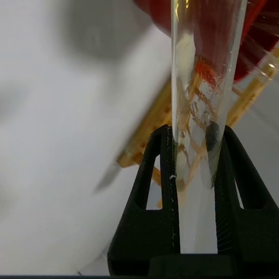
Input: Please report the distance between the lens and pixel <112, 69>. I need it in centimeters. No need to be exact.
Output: It's roughly 21 centimeters from the lens.
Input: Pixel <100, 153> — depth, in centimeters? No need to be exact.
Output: Its depth is about 30 centimeters.
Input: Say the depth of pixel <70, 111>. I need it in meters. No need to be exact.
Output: About 0.21 meters.
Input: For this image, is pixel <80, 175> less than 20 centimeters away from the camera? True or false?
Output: False.
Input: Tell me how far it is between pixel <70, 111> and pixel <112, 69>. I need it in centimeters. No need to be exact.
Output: I'd say 5 centimeters.
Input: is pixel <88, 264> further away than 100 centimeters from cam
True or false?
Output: False.
